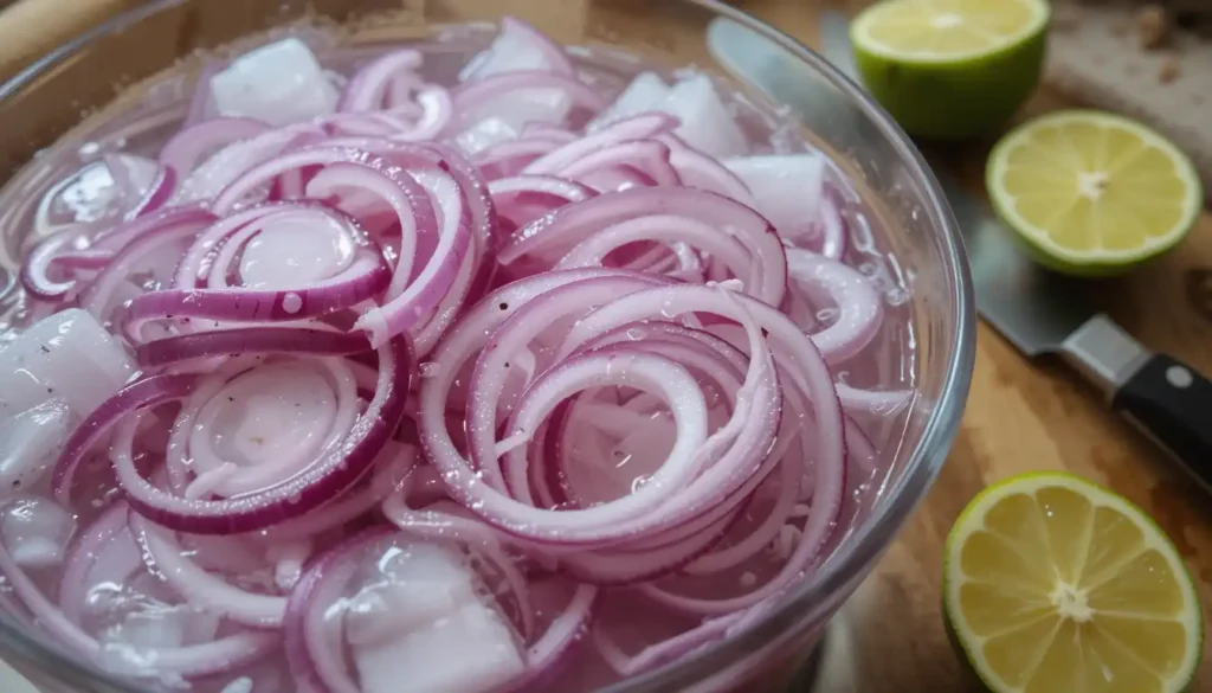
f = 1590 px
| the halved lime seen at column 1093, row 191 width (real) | 0.055m |
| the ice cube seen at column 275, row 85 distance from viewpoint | 0.357m |
